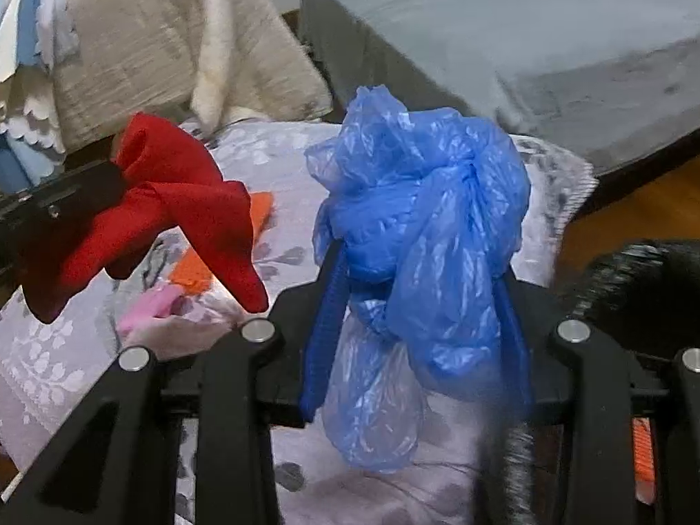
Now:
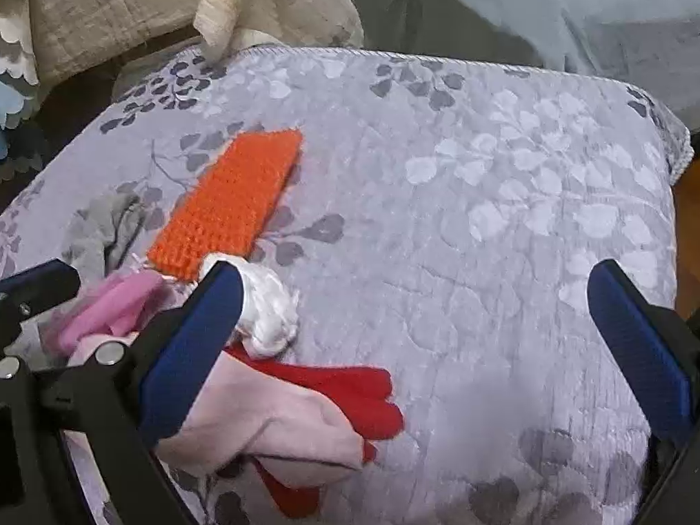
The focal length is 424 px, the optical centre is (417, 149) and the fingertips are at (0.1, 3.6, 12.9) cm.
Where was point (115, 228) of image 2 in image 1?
[148, 262]
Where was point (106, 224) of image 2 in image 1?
[142, 259]
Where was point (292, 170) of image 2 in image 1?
[268, 218]
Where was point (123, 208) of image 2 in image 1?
[153, 248]
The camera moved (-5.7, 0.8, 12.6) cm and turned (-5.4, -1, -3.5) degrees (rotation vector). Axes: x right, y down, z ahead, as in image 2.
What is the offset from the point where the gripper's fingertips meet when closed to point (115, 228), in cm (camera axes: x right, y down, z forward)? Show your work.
Same point in image 1: (148, 262)
Lens distortion: too large to triangulate
Estimated depth ≈ 23.8 cm
Right of the camera ≈ -21.2 cm
Down from the camera ≈ 5.5 cm
From the fingertips = (right, down, depth) − fingertips = (-21.2, 5.5, 23.8) − (0.1, 3.6, 12.9) = (-21.3, 1.9, 10.9) cm
Between the fingers? no
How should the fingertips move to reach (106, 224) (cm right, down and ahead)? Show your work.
Same point in image 1: (142, 259)
Lens distortion: too large to triangulate
Estimated depth ≈ 23.0 cm
Right of the camera ≈ -21.4 cm
Down from the camera ≈ 5.1 cm
From the fingertips = (right, down, depth) − fingertips = (-21.4, 5.1, 23.0) − (0.1, 3.6, 12.9) = (-21.5, 1.5, 10.1) cm
Between the fingers? no
